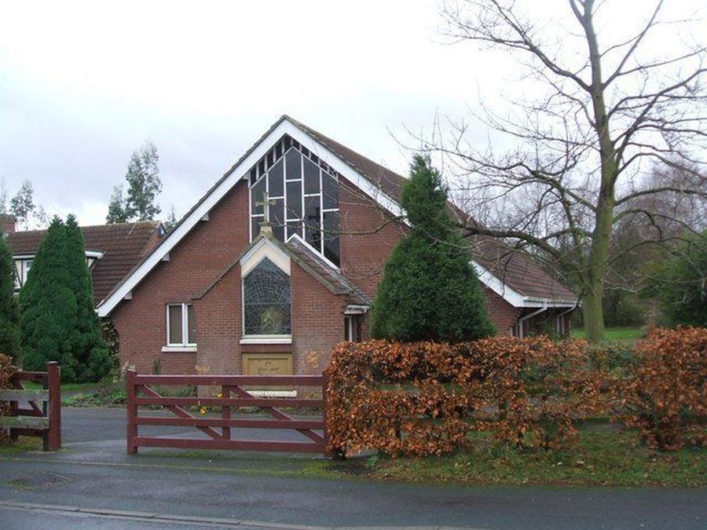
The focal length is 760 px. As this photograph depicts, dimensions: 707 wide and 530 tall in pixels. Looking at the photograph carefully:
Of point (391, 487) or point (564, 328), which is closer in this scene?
point (391, 487)

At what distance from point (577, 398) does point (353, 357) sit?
270cm

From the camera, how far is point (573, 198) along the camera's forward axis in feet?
37.6

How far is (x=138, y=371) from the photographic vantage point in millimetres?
22047

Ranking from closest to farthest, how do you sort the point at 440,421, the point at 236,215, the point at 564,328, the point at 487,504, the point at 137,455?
1. the point at 487,504
2. the point at 440,421
3. the point at 137,455
4. the point at 236,215
5. the point at 564,328

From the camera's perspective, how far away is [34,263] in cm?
2653

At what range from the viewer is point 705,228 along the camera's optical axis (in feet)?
39.3

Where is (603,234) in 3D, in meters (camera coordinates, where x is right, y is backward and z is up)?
(3.80, -11.52, 0.47)

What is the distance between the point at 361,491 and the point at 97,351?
20.0m

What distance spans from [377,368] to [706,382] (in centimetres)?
376

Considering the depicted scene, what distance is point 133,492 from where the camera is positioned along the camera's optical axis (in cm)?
864

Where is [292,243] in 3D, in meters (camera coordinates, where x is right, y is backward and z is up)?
(-1.60, -19.84, 0.56)

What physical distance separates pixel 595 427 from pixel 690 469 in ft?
3.81

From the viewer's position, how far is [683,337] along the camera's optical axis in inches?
334

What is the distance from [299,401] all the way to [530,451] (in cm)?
296

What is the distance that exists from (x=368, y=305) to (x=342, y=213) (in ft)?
8.77

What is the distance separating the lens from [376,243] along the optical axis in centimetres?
1981

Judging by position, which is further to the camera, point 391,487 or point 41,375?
point 41,375

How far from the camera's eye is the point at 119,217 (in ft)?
236

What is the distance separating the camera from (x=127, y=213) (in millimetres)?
72625

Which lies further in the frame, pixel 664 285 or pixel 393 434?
pixel 664 285

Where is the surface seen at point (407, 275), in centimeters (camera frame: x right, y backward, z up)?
(68, -962, -13)

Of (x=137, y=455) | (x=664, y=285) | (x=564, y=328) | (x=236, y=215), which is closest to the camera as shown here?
(x=137, y=455)
